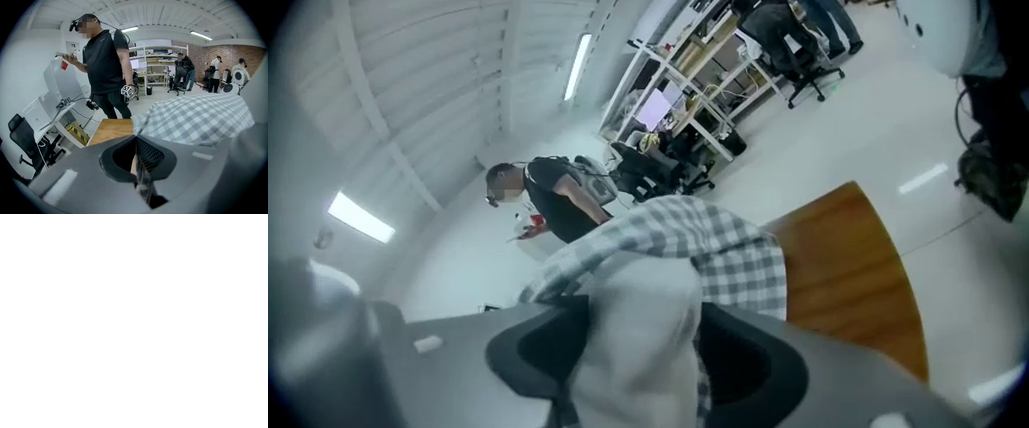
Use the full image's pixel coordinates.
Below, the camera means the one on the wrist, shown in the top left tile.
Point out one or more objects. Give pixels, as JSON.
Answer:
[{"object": "checked cloth", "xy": [144, 176]}]

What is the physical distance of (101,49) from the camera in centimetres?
42.6
